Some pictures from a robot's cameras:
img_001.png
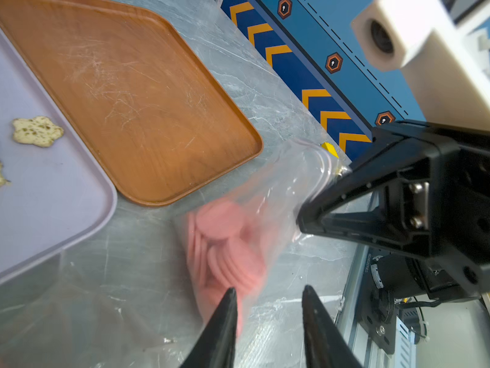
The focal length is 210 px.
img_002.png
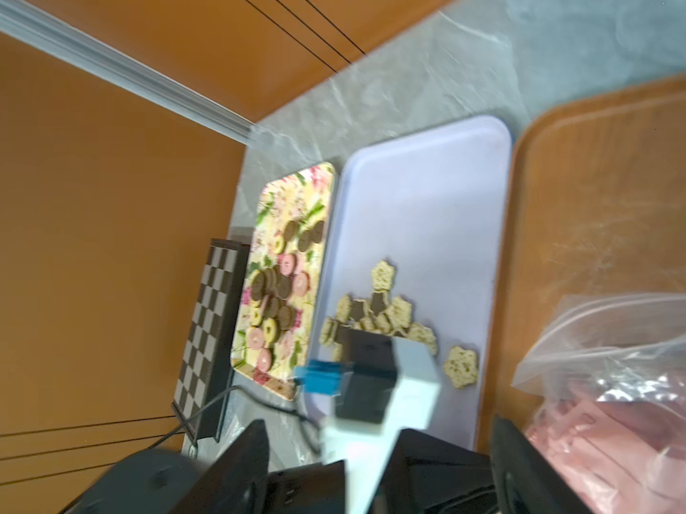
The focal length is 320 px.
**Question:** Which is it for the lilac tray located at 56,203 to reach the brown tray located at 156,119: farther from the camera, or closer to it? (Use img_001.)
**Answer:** farther

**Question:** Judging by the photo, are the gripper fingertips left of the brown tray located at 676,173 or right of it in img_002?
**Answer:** left

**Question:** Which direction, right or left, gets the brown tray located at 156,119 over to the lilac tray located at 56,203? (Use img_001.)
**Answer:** left

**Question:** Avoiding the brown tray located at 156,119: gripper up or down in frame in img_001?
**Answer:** down

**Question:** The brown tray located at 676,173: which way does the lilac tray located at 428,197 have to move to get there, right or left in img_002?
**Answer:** right

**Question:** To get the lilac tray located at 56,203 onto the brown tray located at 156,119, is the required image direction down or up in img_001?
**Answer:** up

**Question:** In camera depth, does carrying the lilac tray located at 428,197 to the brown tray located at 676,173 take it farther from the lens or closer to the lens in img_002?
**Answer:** closer

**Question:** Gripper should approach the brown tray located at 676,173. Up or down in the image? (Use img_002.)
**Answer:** up

